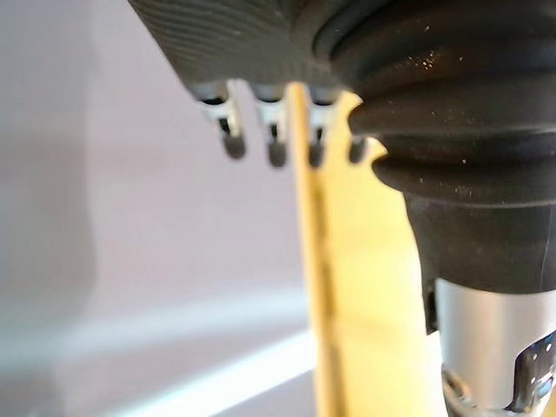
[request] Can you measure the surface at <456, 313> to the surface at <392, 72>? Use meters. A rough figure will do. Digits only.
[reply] 0.08
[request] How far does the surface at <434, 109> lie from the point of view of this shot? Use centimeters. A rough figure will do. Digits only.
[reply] 5
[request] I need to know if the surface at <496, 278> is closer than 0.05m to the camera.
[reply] No.
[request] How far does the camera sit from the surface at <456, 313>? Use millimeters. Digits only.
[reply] 87
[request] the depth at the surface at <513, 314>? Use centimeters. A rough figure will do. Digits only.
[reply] 8
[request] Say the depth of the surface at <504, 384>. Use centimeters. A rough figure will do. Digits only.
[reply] 8
